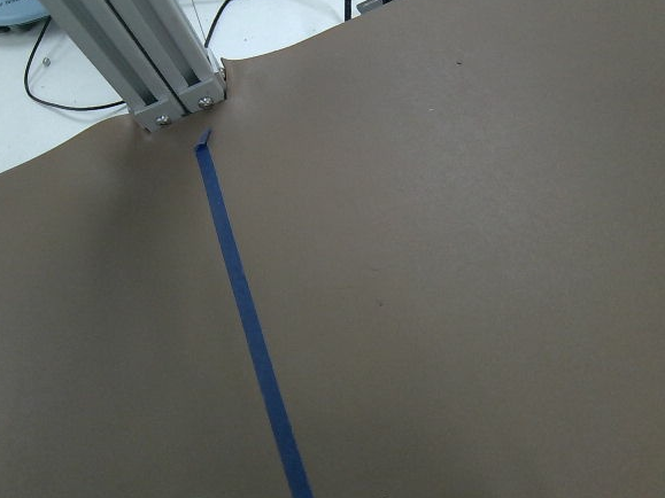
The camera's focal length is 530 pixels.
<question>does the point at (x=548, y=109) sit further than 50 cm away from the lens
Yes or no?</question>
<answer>no</answer>
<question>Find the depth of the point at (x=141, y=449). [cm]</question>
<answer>29.5</answer>
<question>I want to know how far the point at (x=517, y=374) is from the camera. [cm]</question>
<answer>26.8</answer>
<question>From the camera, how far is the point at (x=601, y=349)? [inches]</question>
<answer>10.4</answer>
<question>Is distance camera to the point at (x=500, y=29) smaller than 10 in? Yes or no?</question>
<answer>no</answer>
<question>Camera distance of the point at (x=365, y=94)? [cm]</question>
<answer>36.2</answer>
